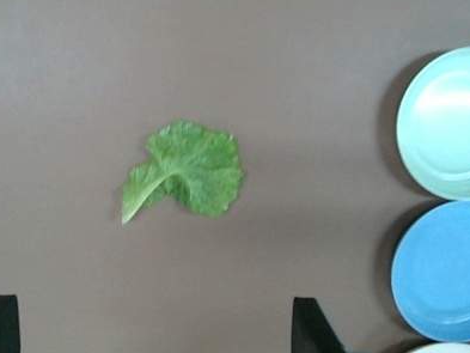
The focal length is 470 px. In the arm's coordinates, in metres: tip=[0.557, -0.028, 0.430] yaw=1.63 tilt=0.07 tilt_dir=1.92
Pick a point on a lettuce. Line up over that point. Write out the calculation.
Lettuce: at (193, 168)
Going straight down, the gripper lands at: (153, 175)
Error right in the picture: about 0.052 m
Error up in the picture: about 0.008 m
Picture right, in the arm's axes = (cos(yaw), sin(yaw)) = (cos(1.63), sin(1.63)) = (-0.059, 0.998)
Picture up, in the arm's axes = (-sin(yaw), cos(yaw)) = (-0.998, -0.059)
Move = error right * picture right + error up * picture up = 0.052 * (-0.059, 0.998) + 0.008 * (-0.998, -0.059) = (-0.011, 0.051) m
Target = tip + move = (0.557, -0.028) + (-0.011, 0.051) = (0.546, 0.023) m
Distance to move = sqrt((-0.011)^2 + 0.051^2) = 0.052 m
Already lined up (within 0.02 m)? 0.052 >= 0.02, so no
